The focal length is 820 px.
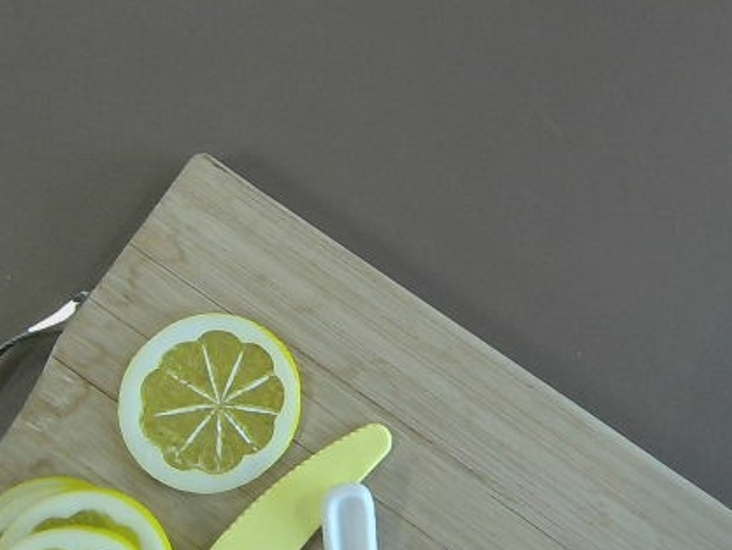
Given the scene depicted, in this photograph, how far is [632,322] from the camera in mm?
296

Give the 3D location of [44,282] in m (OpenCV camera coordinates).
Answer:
(-0.114, 0.002, 0.300)

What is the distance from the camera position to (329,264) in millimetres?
284

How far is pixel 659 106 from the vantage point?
30.3 centimetres

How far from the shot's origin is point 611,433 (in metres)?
0.280

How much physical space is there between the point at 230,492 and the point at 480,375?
0.091 m

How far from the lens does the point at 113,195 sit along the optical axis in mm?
303

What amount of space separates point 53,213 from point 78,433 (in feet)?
0.262

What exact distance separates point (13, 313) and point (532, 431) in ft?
0.614

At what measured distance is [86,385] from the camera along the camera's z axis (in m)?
0.280

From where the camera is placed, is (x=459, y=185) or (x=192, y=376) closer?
(x=192, y=376)

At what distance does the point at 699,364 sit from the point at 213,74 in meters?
0.210

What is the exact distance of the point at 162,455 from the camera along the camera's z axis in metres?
0.274

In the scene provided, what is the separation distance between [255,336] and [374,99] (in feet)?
0.325

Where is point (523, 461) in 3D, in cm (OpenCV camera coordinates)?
(5.4, 6.3, 27.8)

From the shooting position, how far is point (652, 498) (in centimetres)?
27.8

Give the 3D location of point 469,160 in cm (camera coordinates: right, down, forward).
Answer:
(3.9, -4.3, 30.2)

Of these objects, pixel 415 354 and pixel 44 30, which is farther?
pixel 44 30

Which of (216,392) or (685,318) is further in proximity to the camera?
(685,318)

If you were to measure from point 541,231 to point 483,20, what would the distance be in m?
0.084

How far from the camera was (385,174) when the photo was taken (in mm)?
302
